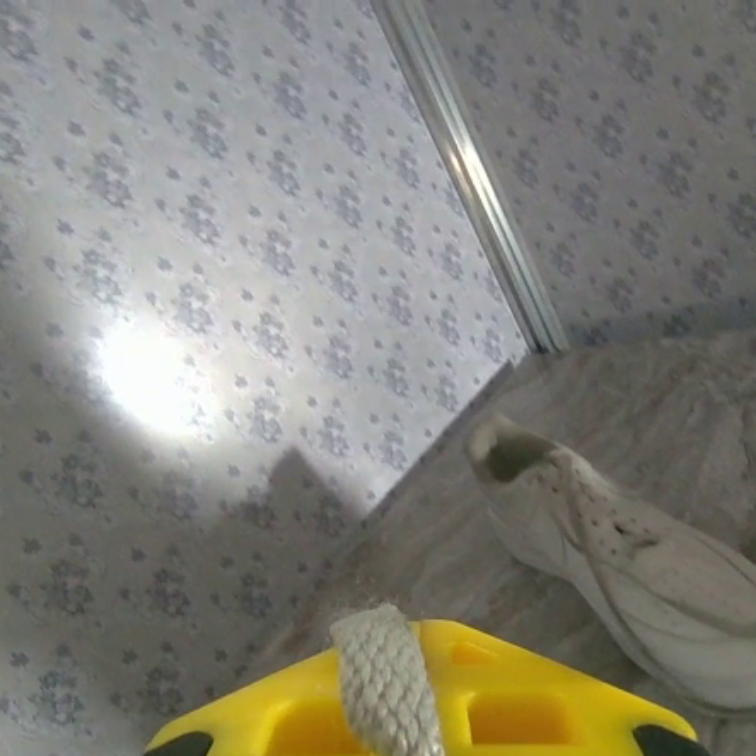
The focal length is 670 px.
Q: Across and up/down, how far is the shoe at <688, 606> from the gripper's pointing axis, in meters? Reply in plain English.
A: Move 0.151 meters right and 0.183 meters down.
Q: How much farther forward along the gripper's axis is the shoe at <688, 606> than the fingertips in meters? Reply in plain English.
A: 0.217 meters in the pointing direction.
